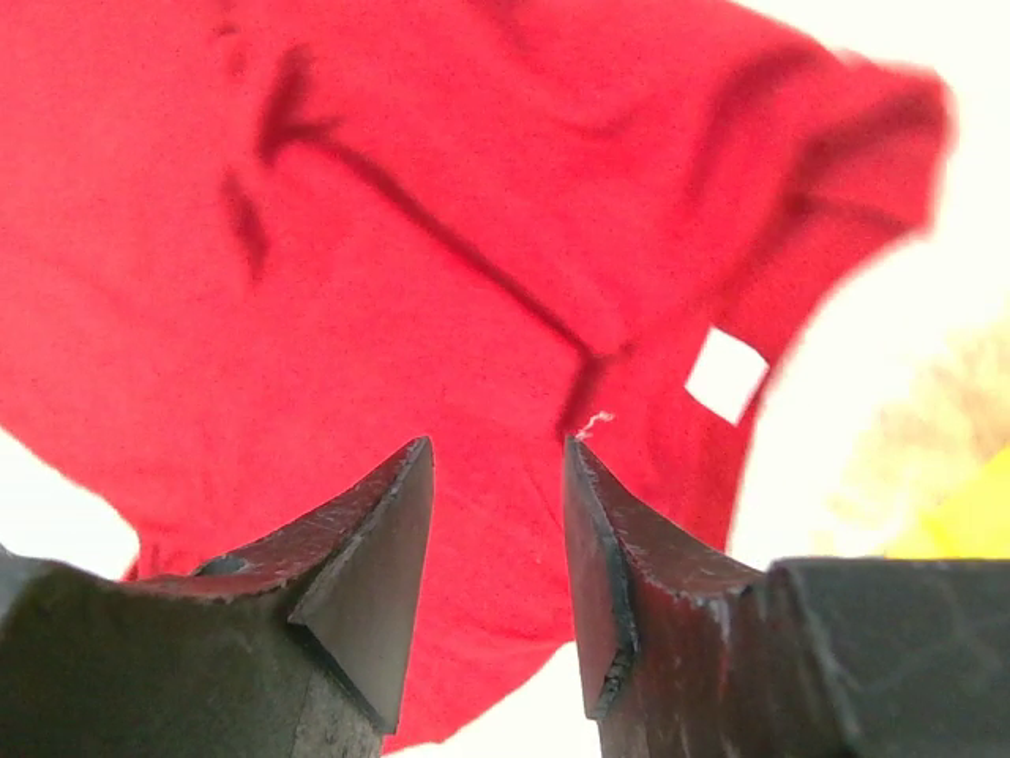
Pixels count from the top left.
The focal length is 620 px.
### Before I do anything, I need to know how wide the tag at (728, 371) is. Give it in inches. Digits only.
1.0

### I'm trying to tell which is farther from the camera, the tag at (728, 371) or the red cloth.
red cloth

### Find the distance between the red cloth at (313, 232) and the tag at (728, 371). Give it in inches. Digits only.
7.3

